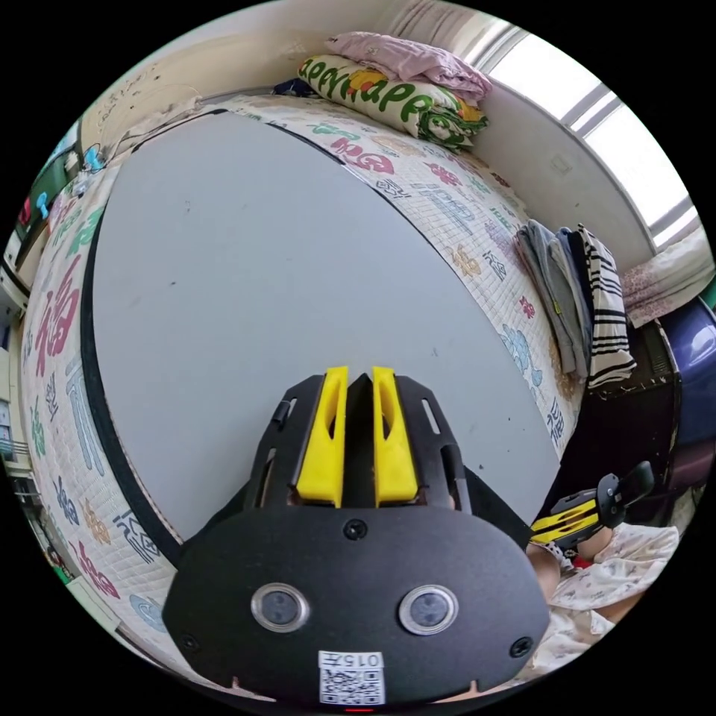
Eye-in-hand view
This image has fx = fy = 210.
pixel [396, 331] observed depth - 0.25 m
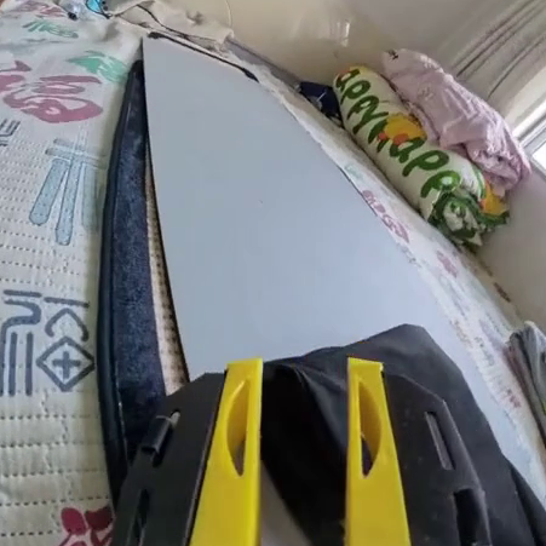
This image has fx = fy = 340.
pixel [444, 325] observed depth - 0.57 m
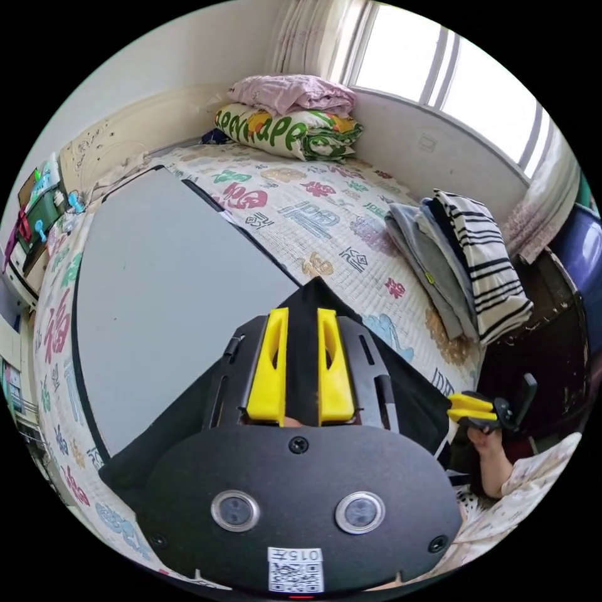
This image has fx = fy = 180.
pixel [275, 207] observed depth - 0.52 m
